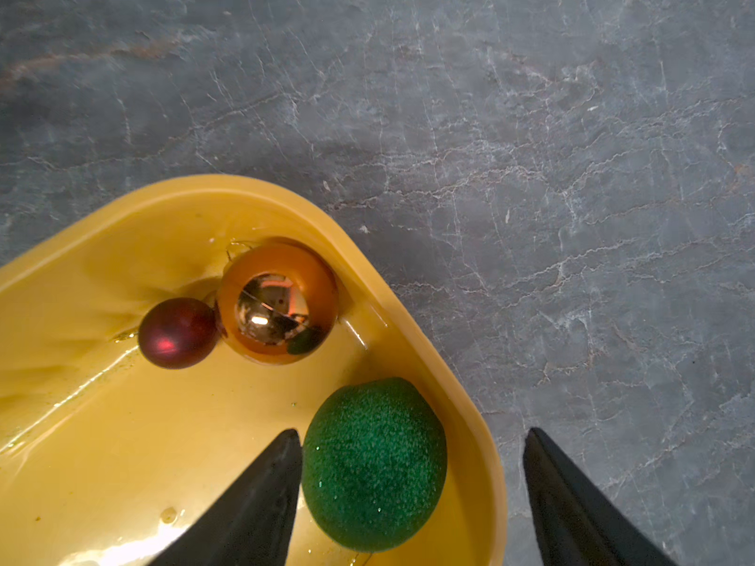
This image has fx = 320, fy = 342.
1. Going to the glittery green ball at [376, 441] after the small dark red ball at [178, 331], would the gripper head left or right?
right
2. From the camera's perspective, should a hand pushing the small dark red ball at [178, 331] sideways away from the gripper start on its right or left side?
right
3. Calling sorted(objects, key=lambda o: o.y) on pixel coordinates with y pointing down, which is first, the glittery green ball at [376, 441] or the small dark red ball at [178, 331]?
the small dark red ball
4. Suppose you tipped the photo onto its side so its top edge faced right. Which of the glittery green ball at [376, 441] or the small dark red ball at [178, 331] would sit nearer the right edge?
the small dark red ball
